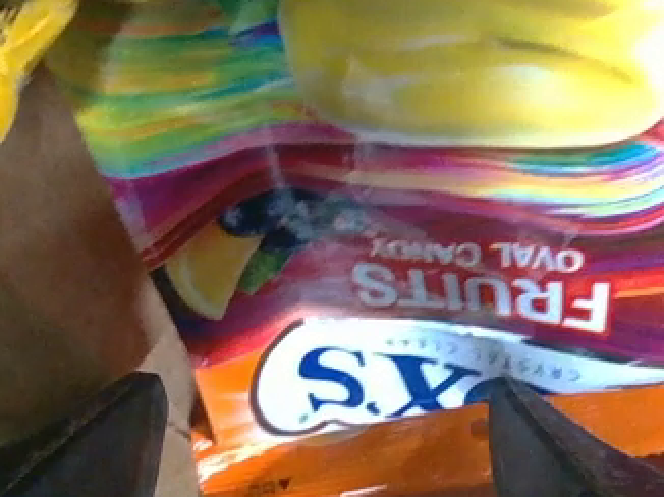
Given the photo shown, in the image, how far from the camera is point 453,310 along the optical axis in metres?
0.139

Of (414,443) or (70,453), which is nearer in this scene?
(70,453)

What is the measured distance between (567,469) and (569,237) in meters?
0.040

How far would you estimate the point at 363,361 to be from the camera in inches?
5.86

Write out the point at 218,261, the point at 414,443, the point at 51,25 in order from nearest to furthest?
the point at 51,25 → the point at 218,261 → the point at 414,443

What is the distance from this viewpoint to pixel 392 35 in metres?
0.105

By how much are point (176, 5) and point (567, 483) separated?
0.078 metres

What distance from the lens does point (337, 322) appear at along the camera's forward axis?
0.473 feet

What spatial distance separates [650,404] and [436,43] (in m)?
0.094

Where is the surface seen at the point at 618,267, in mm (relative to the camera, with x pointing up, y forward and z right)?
(-3, 126, 46)

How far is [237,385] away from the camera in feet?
0.498

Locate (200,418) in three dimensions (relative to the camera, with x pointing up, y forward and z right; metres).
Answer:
(-0.035, 0.164, -0.027)

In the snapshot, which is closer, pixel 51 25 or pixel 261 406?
pixel 51 25

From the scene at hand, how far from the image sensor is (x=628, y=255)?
12.4cm

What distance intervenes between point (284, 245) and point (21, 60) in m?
0.056

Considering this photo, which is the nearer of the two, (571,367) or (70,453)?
(70,453)

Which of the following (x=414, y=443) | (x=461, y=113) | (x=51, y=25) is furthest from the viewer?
(x=414, y=443)

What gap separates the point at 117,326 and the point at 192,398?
0.026 m

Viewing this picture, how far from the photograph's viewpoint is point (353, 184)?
12.3cm

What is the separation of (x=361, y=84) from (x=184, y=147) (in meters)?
0.029

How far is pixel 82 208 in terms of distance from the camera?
0.439 ft

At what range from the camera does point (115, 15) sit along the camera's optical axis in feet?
0.349

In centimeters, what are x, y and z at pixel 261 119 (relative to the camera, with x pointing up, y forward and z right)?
(1.9, 11.7, -1.0)
